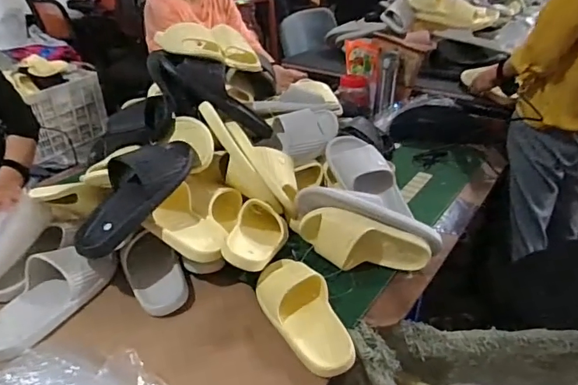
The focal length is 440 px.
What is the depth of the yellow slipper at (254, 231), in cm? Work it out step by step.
Edges: (269, 205), (237, 268)
True span across the line of sight ≈ 13.8 cm
Span in pixels = √((269 - 237)² + (268 - 205)²) = 71 px
Depth = focal length × true span / span in pixels = 440 × 13.8 / 71 = 85.5 cm
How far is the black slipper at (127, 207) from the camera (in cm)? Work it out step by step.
Edges: (181, 141), (77, 252)
True span across the line of sight ≈ 27.0 cm
Span in pixels = √((181 - 77)² + (252 - 141)²) = 152 px
Depth = focal length × true span / span in pixels = 440 × 27.0 / 152 = 78.2 cm
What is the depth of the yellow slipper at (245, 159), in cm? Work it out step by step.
Edges: (201, 104), (289, 217)
True span across the line of sight ≈ 30.1 cm
Span in pixels = √((289 - 201)² + (217 - 104)²) = 143 px
Depth = focal length × true span / span in pixels = 440 × 30.1 / 143 = 92.6 cm
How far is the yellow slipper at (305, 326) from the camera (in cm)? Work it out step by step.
Edges: (270, 264), (349, 369)
True span across the line of sight ≈ 21.8 cm
Span in pixels = √((349 - 270)² + (369 - 264)²) = 131 px
Depth = focal length × true span / span in pixels = 440 × 21.8 / 131 = 73.2 cm
